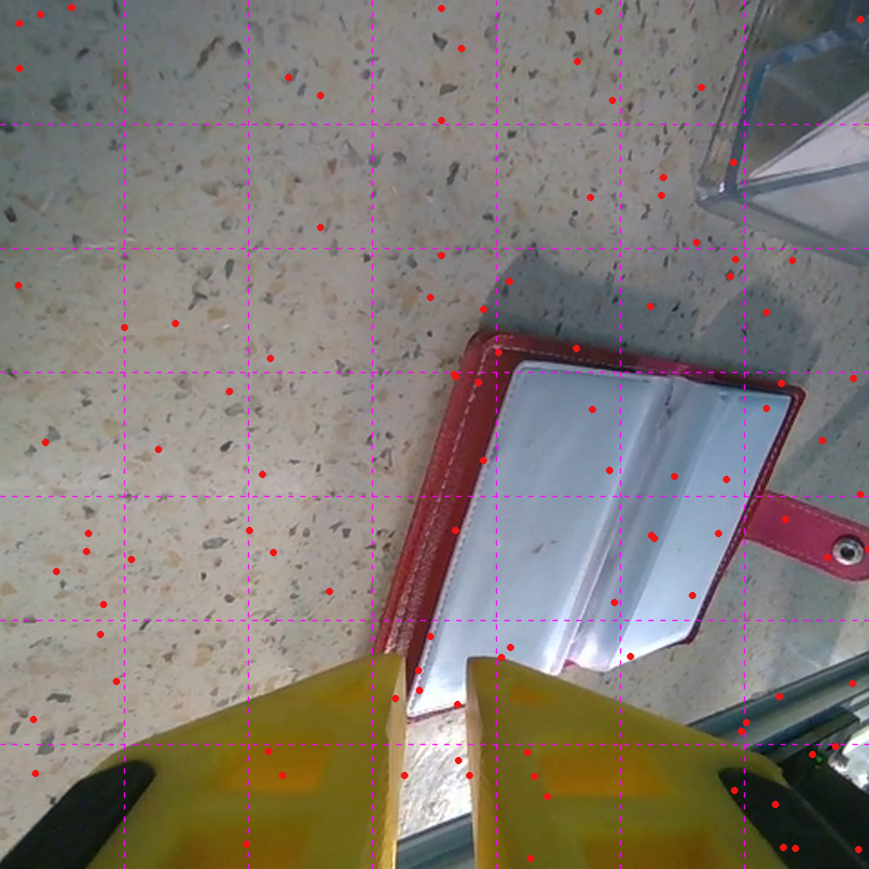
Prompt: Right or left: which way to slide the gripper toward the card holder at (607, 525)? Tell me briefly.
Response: Right, judging by the image.

